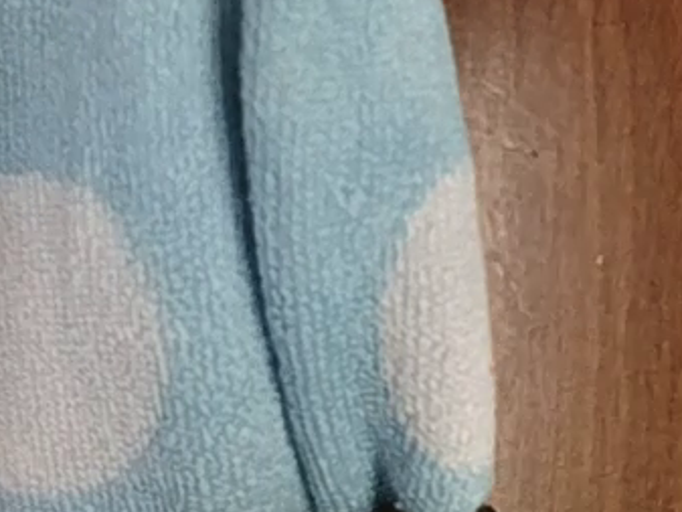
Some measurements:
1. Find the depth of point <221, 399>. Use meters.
I'd say 0.090m.
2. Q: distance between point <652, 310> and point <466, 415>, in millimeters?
~56mm
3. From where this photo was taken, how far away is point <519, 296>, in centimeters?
Looks like 11.7cm.
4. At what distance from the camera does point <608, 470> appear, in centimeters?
Point <608, 470> sits about 11.7cm away.
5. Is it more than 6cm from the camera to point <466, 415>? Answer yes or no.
yes
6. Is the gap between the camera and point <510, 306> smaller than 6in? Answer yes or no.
yes
